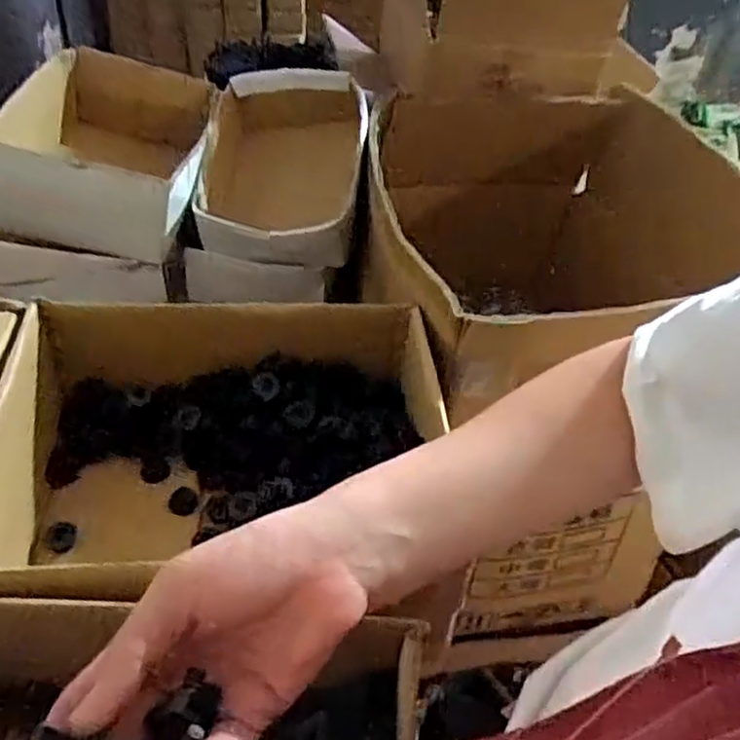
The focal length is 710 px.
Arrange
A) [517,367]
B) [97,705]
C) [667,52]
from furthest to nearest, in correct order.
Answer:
[667,52], [517,367], [97,705]

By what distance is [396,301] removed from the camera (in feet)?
1.997

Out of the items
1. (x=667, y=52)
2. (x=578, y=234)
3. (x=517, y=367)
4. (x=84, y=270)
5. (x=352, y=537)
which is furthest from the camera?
(x=667, y=52)

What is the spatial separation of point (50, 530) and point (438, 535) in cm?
33.5

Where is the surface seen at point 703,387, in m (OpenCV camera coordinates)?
(0.149, 0.008, 0.319)

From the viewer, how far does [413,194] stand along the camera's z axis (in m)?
1.017

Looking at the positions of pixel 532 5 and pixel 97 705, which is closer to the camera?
pixel 97 705

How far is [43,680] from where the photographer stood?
0.449m

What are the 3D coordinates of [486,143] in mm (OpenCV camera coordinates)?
(152, -295, 930)

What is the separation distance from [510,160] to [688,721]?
875mm

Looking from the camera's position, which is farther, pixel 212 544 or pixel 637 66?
pixel 637 66

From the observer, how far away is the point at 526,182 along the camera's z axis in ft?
3.287

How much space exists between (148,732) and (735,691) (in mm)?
225

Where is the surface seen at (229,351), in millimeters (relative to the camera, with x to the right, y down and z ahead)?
(-119, -15, 604)

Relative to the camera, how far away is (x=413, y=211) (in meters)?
1.051

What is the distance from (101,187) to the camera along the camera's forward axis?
25.76 inches

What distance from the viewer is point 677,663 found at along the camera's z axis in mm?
179

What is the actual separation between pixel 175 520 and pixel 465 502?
299 mm

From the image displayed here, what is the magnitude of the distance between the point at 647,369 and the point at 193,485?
0.379m

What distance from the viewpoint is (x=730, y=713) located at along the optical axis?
0.539ft

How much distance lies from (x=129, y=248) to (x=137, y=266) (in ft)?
0.060

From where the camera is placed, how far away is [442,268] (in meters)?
1.144

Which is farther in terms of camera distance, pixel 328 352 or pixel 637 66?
pixel 637 66
